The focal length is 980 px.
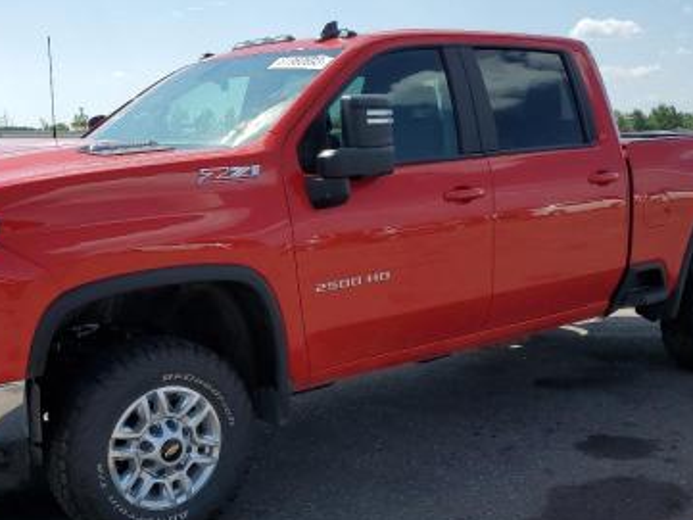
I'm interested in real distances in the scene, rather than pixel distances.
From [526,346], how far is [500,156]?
8.97 feet

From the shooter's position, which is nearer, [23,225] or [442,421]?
[23,225]

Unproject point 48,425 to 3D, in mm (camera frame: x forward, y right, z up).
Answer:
(3734, -1159, -643)

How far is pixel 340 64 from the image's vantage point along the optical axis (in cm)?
432

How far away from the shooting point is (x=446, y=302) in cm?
460

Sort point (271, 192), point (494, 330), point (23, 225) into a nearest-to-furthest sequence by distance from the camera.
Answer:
point (23, 225) → point (271, 192) → point (494, 330)

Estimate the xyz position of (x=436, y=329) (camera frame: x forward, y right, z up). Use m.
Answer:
(4.63, 0.42, -0.33)

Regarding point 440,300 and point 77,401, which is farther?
point 440,300

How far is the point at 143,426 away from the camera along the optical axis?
3.65 m

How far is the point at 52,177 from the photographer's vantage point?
3363mm

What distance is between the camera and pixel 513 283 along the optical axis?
4926mm

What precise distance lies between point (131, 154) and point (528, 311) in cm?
226

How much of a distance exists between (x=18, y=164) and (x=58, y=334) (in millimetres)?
679

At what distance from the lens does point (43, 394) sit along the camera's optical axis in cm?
370

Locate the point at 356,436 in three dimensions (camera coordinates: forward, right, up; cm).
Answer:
(520, 5, -94)

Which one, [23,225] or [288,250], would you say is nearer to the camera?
[23,225]

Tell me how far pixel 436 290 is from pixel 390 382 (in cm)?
187

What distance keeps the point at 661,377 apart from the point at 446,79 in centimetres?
274

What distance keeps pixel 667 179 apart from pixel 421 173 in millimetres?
1978

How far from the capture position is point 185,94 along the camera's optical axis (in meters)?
4.93

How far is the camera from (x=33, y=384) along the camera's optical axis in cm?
342

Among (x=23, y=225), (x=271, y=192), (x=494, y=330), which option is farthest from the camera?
(x=494, y=330)

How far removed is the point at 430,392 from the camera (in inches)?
238
